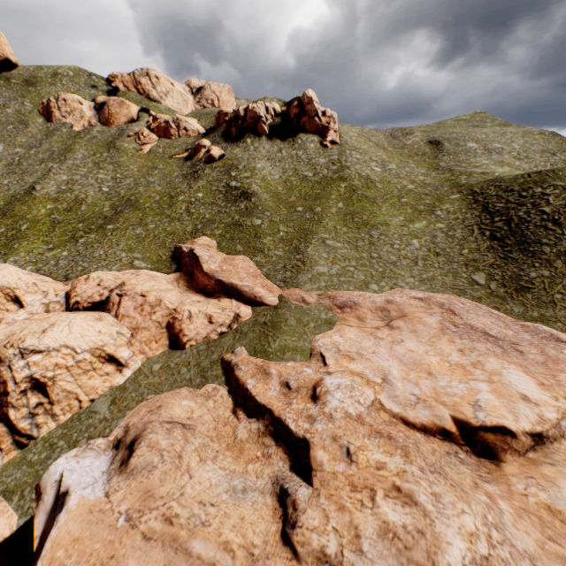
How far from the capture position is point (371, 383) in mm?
18766

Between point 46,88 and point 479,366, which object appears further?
point 46,88

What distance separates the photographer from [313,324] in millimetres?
25156

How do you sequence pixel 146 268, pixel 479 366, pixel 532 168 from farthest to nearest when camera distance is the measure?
pixel 532 168
pixel 146 268
pixel 479 366

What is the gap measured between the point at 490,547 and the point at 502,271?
2403 centimetres

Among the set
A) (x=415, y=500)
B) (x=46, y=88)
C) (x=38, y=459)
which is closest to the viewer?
(x=415, y=500)

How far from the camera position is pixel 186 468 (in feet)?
46.6

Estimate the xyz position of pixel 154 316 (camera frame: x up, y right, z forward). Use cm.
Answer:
(-316, -1227, 2698)

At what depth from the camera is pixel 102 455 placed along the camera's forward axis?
15.9 meters

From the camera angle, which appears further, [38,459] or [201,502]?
[38,459]

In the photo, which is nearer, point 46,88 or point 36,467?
point 36,467

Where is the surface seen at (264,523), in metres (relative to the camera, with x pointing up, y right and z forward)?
(-10.41, -0.78, 12.23)

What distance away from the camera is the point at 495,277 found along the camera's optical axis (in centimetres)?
2733

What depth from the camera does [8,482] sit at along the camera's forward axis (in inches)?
773

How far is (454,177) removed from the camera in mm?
45312

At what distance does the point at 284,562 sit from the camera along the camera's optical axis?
10.7m

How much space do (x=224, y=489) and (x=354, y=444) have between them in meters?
6.79

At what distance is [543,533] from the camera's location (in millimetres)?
12031

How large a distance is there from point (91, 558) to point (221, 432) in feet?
25.4

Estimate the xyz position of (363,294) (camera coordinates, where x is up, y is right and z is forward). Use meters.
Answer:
(-1.06, 7.78, 27.20)

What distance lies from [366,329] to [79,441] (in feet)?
78.3

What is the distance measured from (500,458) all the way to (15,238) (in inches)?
2449

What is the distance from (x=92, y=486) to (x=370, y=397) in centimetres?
1545
